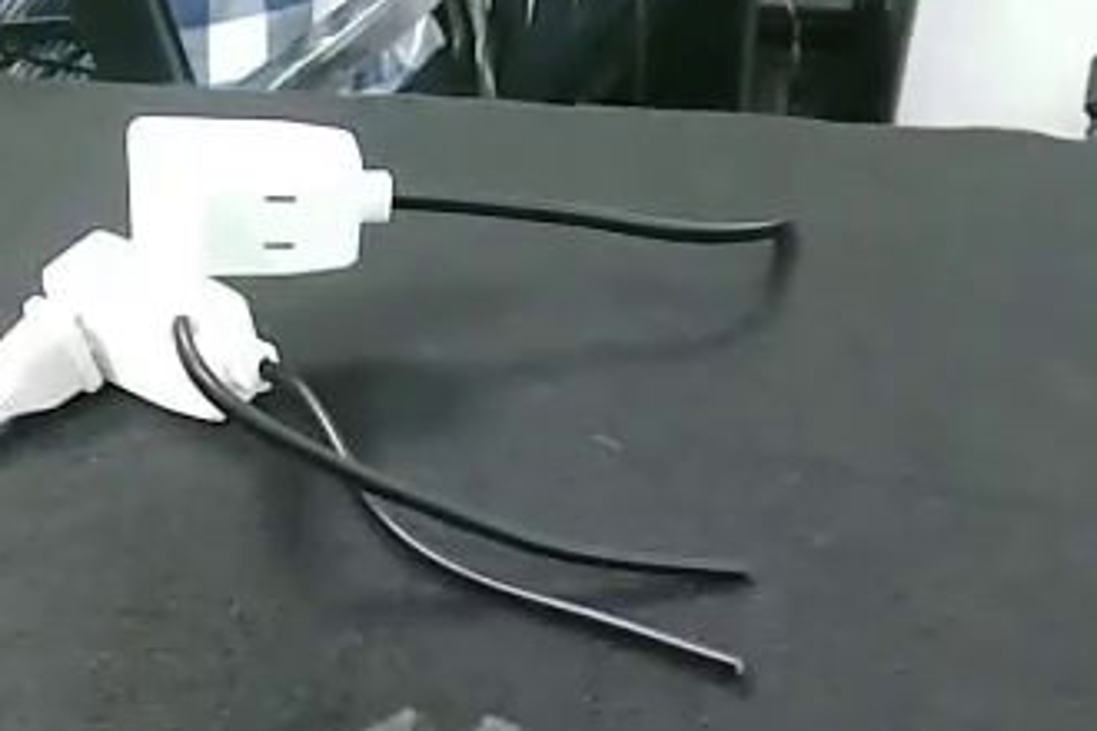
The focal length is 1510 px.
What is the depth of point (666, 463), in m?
0.311
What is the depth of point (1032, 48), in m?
1.296
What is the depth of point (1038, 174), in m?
0.389
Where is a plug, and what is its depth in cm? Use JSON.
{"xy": [231, 197], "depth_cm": 30.5}
